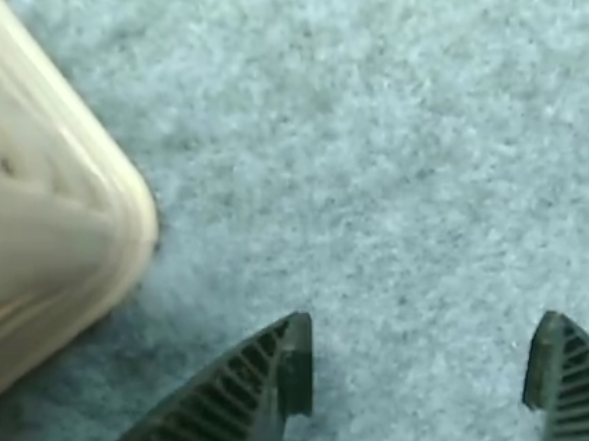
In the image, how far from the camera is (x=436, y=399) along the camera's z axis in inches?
5.17

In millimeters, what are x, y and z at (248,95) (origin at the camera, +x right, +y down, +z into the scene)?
(-10, -27, 134)

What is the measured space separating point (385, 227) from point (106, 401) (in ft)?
0.216

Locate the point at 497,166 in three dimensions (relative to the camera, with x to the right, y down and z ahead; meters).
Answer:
(0.045, -0.012, 0.134)

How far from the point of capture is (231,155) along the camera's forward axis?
13.4 centimetres

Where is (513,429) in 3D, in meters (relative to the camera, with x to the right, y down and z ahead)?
(0.046, 0.045, 0.131)

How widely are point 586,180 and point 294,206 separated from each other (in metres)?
0.066

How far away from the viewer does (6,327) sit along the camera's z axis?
104mm

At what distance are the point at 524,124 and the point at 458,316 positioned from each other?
0.045m

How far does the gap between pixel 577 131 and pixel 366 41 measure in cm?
5.2

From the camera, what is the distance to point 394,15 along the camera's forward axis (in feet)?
0.447

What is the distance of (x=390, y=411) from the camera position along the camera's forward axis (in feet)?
0.430

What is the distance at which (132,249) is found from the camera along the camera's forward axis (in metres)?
0.128

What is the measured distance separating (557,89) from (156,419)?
107 millimetres

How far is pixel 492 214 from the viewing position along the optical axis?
0.134 meters

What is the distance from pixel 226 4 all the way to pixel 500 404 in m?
0.103

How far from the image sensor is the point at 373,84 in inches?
5.32

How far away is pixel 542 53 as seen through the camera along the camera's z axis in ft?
0.449
